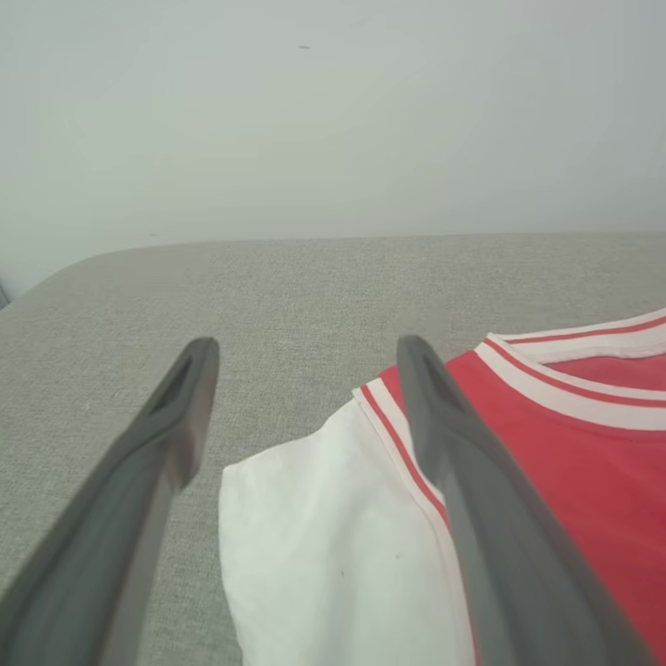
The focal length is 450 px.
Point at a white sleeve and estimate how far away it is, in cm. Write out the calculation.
Position in the image: (337, 585)
Edge pixels: (224, 583), (431, 526)
Apparent span = sqrt((431 - 224)^2 + (583 - 526)^2) = 215 px
Real span ≈ 8.7 cm
Depth = focal length * real span / apparent span = 450 * 8.7 / 215 = 18.2 cm
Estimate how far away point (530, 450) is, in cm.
20.3
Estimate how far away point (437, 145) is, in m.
0.567
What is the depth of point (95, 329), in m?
0.349
